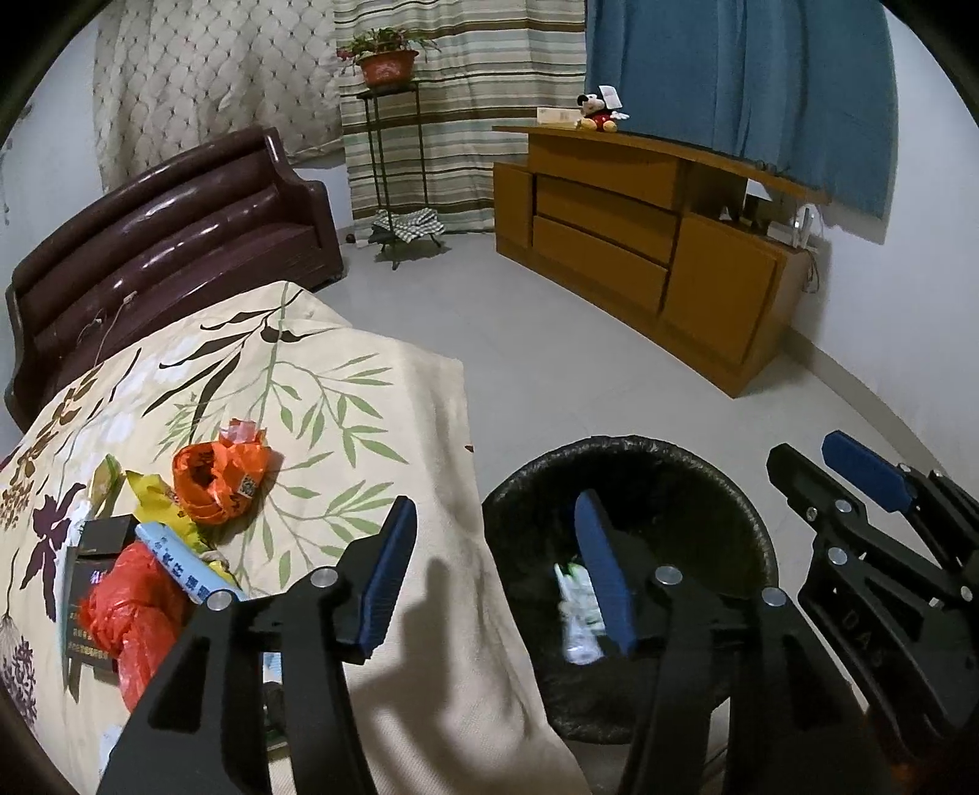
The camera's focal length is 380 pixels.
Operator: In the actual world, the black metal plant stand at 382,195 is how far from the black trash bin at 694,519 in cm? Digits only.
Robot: 212.5
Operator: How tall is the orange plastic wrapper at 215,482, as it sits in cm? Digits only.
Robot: 3.3
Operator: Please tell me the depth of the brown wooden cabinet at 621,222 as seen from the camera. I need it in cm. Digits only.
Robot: 108.9
